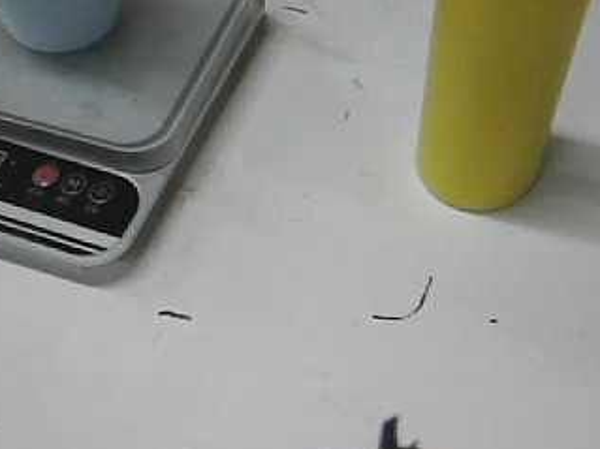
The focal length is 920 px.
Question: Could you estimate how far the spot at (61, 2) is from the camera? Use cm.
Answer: 44.4 cm.

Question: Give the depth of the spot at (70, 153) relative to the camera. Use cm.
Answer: About 46.0 cm.

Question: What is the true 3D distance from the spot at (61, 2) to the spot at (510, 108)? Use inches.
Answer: My estimate is 8.4 in.

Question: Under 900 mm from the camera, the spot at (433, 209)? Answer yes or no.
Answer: yes

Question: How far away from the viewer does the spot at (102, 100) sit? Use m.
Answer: About 0.459 m.

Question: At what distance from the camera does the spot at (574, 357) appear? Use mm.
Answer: 412 mm from the camera.

